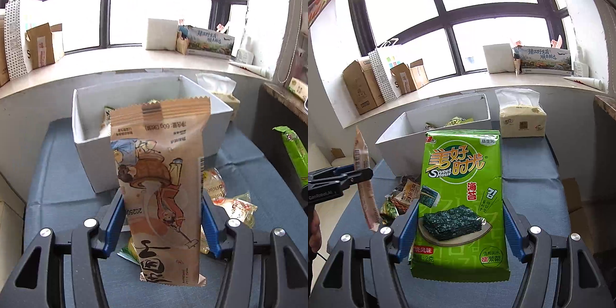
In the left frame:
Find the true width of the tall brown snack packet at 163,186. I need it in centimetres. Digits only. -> 5.3
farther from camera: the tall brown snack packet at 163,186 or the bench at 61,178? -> bench
